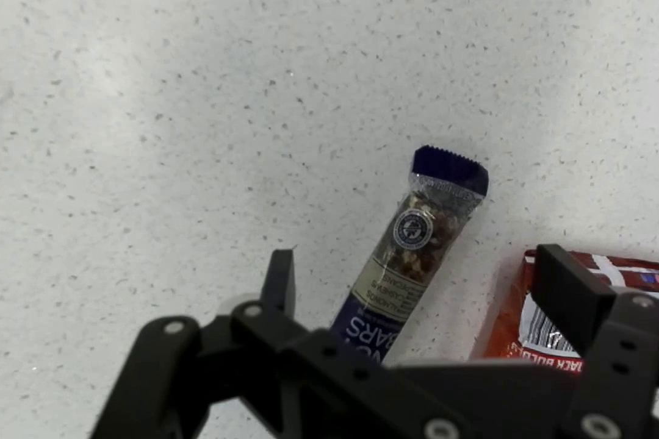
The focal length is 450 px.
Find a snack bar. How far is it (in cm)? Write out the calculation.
Location: (402, 271)
Edges: (380, 239), (439, 267)
Size in pixels = √((439 − 380)² + (267 − 239)²) = 65 px
Physical size ≈ 3.4 cm
Distance from the camera = focal length × physical size ÷ size in pixels = 450 × 3.4 ÷ 65 = 23.5 cm
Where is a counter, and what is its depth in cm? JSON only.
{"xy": [149, 164], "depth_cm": 20.1}
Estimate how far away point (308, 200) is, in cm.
22.2
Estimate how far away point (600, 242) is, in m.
0.269
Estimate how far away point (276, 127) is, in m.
0.207
